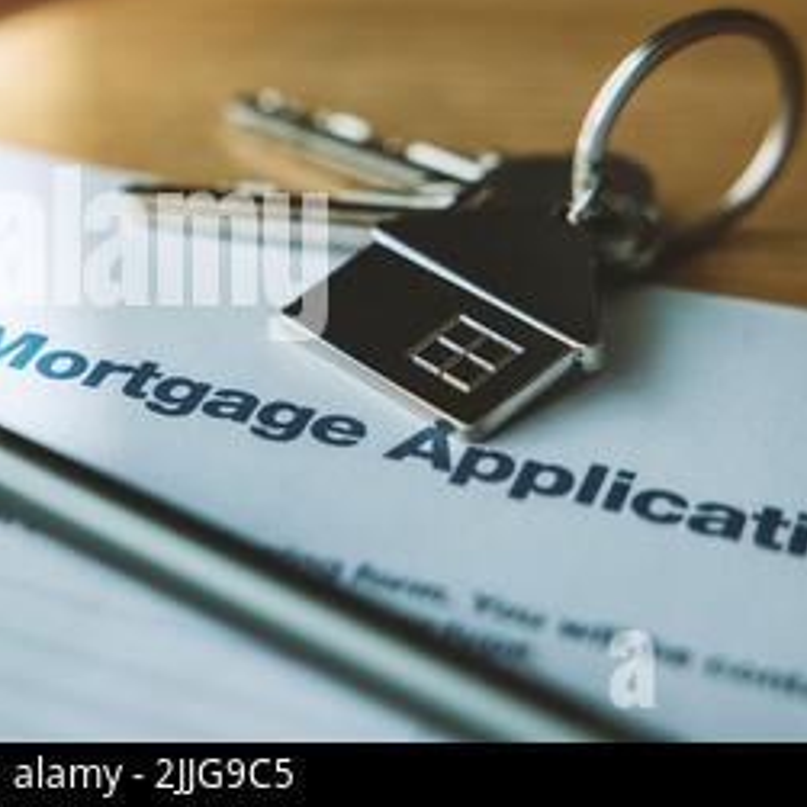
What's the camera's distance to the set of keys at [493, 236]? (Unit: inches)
Its depth is about 12.7 in.
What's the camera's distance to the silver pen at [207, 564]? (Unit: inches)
Its depth is about 10.8 in.
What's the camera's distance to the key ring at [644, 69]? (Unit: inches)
Its depth is about 12.4 in.
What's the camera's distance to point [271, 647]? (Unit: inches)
Its depth is about 10.7 in.
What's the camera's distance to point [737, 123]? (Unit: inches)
Its depth is about 14.7 in.
